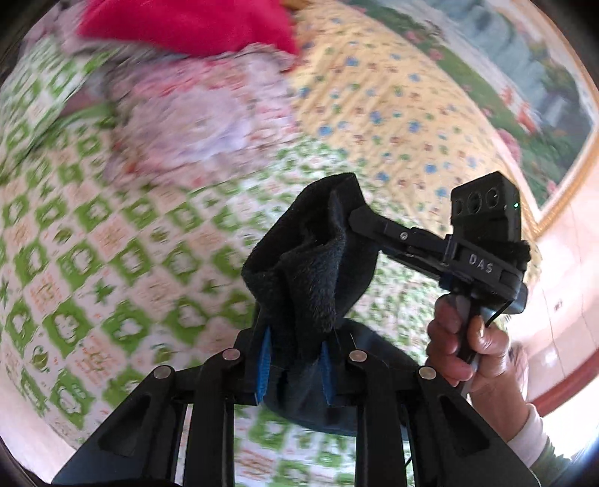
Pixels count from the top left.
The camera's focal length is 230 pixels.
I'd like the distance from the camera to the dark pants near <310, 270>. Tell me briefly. In this image, the depth of the dark pants near <310, 270> is roughly 9.3 centimeters.
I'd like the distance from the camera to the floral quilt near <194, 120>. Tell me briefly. In this image, the depth of the floral quilt near <194, 120> is roughly 27.3 centimeters.
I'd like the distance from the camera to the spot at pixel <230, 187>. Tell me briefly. In this image, the depth of the spot at pixel <230, 187> is roughly 32.8 centimeters.
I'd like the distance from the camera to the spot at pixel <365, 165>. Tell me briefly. In this image, the depth of the spot at pixel <365, 165> is roughly 56.7 centimeters.
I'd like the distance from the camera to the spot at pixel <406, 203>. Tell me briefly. In this image, the depth of the spot at pixel <406, 203> is roughly 58.7 centimeters.
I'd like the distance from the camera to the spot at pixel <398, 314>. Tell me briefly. In this image, the depth of the spot at pixel <398, 314> is roughly 40.1 centimeters.
